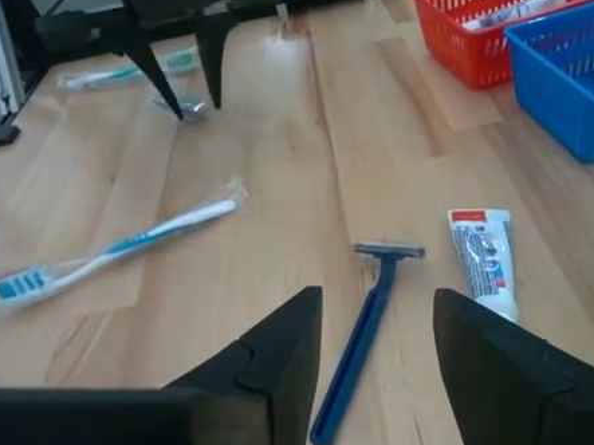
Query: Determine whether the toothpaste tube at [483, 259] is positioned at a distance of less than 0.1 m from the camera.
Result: No.
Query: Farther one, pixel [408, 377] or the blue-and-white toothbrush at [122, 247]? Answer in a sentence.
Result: The blue-and-white toothbrush at [122, 247] is further.
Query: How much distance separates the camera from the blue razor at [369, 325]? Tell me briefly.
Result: 0.23 m, roughly.
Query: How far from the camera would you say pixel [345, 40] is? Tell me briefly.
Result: 0.47 m.
